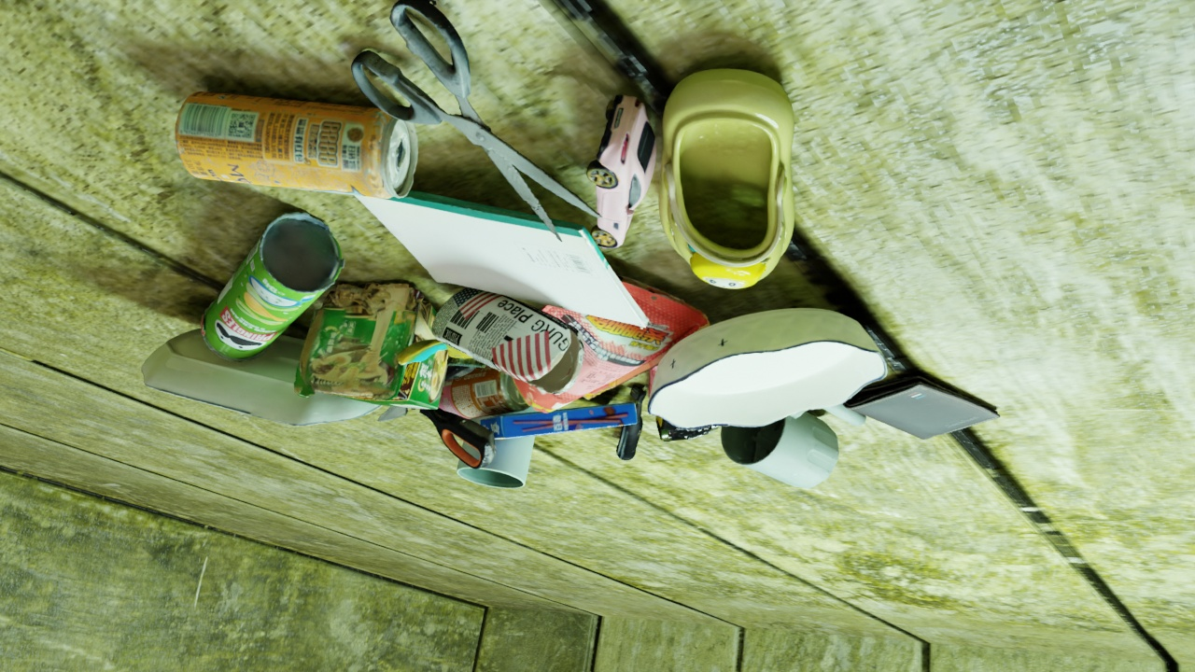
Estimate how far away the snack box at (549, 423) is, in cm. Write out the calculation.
Edge pixels: (484, 427), (638, 413)
Actual size across the line of sight ≈ 17.2 cm
Size in the image = √((638 − 484)² + (427 − 413)²) = 155 px
Focal length ≈ 860 px
Distance = focal length × actual size / size in the image = 860 × 17.2 / 155 = 95.4 cm
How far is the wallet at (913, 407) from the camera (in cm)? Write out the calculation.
Edge pixels: (846, 403), (998, 415)
Actual size across the line of sight ≈ 15.2 cm
Size in the image = √((998 − 846)² + (415 − 403)²) = 152 px
Distance = focal length × actual size / size in the image = 860 × 15.2 / 152 = 86.0 cm
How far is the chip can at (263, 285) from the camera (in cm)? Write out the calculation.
Edge pixels: (325, 223), (226, 358)
Actual size across the line of sight ≈ 15.4 cm
Size in the image = √((325 − 226)² + (358 − 223)²) = 167 px
Distance = focal length × actual size / size in the image = 860 × 15.4 / 167 = 79.3 cm
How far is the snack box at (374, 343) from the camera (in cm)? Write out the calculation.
Edge pixels: (300, 354), (447, 354)
Actual size across the line of sight ≈ 14.3 cm
Size in the image = 447 − 300 = 147 px
Distance = focal length × actual size / size in the image = 860 × 14.3 / 147 = 83.7 cm
